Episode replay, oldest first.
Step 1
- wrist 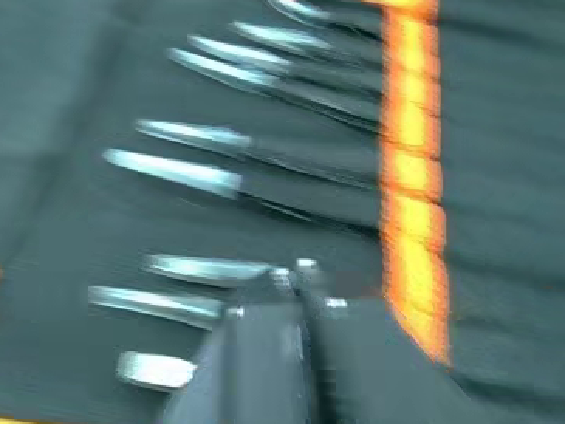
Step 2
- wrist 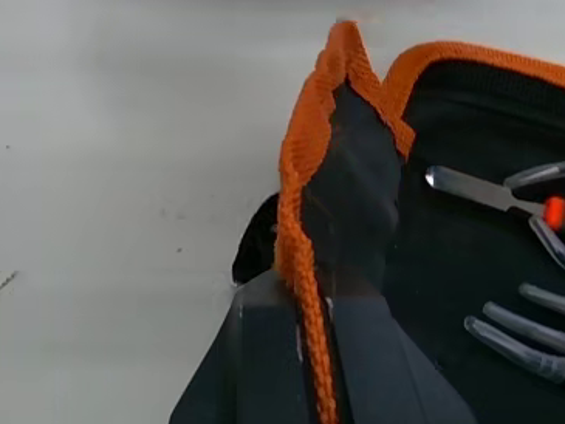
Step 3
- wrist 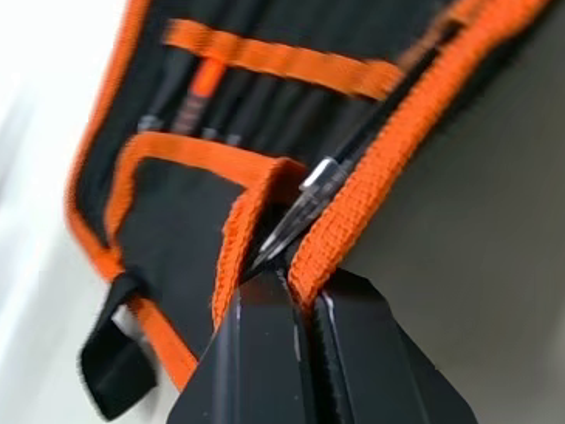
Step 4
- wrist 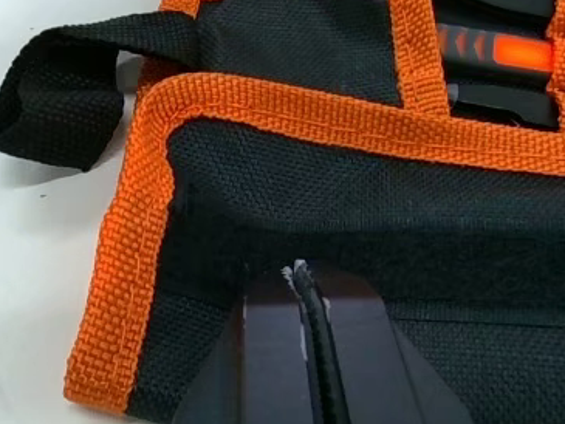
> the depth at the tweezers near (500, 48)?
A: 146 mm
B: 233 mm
A
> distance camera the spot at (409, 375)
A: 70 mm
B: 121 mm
A
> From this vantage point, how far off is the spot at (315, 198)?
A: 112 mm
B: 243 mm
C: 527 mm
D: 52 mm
A
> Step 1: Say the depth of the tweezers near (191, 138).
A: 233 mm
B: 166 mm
B
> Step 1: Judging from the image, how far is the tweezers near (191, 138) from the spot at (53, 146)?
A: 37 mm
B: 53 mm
A
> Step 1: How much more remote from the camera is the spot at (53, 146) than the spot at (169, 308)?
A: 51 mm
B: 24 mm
B
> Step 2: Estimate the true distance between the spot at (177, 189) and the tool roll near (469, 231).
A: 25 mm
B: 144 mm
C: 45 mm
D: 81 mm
D
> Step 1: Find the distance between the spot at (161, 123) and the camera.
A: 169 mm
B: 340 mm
A
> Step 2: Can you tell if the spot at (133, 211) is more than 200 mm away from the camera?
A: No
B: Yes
A
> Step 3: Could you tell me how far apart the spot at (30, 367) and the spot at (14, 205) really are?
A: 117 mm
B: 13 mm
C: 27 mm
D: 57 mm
A
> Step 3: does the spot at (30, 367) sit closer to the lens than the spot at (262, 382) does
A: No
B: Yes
A
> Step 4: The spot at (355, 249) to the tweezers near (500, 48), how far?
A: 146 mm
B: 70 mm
B
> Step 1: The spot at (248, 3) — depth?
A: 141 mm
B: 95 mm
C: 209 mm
C
